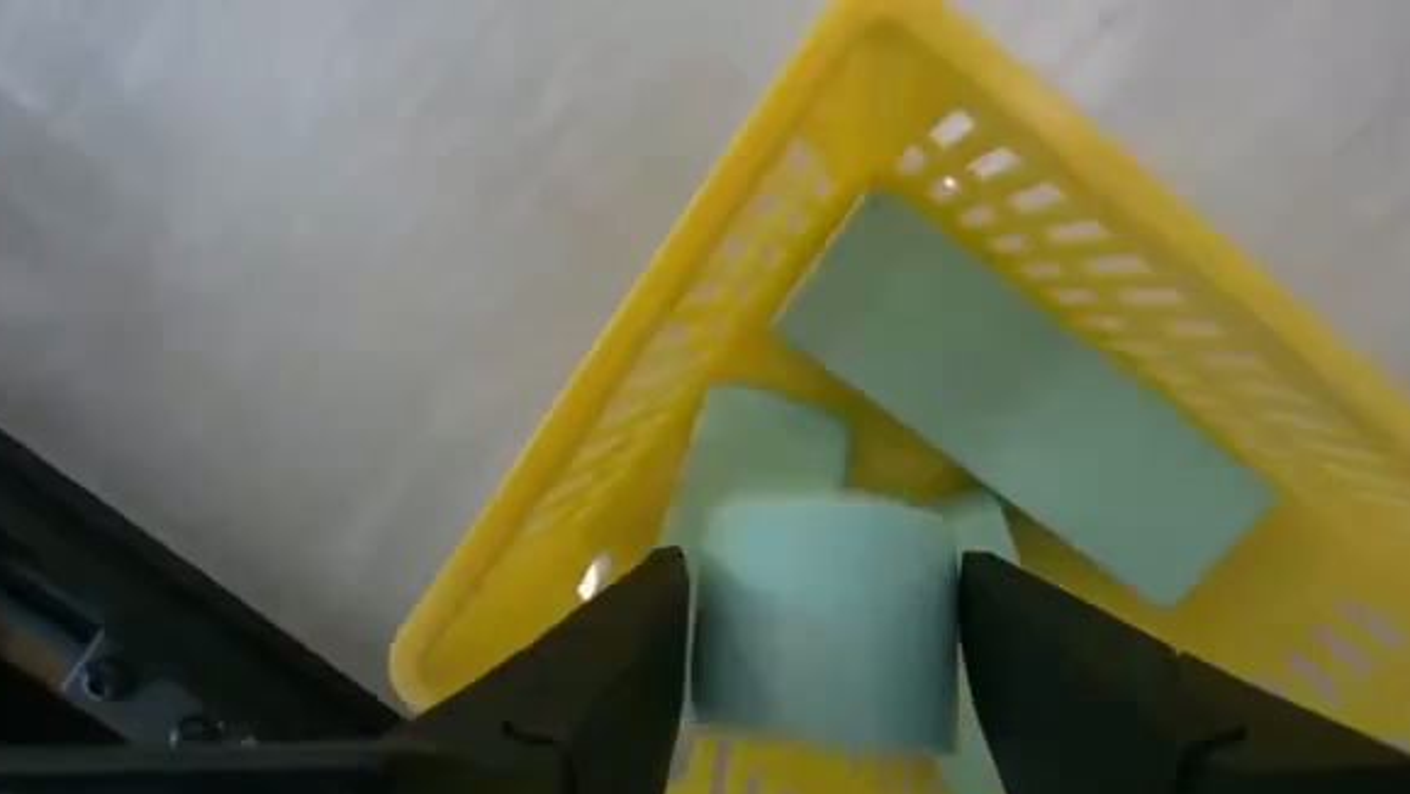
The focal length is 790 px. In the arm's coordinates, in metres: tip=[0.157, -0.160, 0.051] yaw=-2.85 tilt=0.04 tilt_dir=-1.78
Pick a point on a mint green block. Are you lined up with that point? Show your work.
Mint green block: at (819, 656)
Going straight down, the gripper lands at: (827, 583)
Offset right in the image ≈ -0.003 m
Offset up in the image ≈ -0.001 m
Image right, in the arm's axes = (cos(yaw), sin(yaw)) = (cos(-2.85), sin(-2.85)) = (-0.958, -0.287)
Image up, in the arm's axes = (-sin(yaw), cos(yaw)) = (0.287, -0.958)
Move = offset right × image right + offset up × image up = -0.003 × (-0.958, -0.287) + (-0.001) × (0.287, -0.958) = (0.003, 0.002) m
Target = tip + move = (0.157, -0.160) + (0.003, 0.002) = (0.160, -0.158) m
Distance to move = √(0.003² + 0.002²) = 0.004 m
Lined up (within 0.02 m)? 0.004 < 0.02, so yes
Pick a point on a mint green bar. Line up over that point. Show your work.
Mint green bar: at (1016, 400)
Going straight down, the gripper lands at: (827, 583)
Offset right in the image ≈ 0.030 m
Offset up in the image ≈ 0.021 m
Image right, in the arm's axes = (cos(yaw), sin(yaw)) = (cos(-2.85), sin(-2.85)) = (-0.958, -0.287)
Image up, in the arm's axes = (-sin(yaw), cos(yaw)) = (0.287, -0.958)
Move = offset right × image right + offset up × image up = 0.030 × (-0.958, -0.287) + 0.021 × (0.287, -0.958) = (-0.023, -0.029) m
Target = tip + move = (0.157, -0.160) + (-0.023, -0.029) = (0.134, -0.189) m
Distance to move = √((-0.023)² + (-0.029)²) = 0.037 m
Lined up already (within 0.02 m)? 0.037 ≥ 0.02, so no
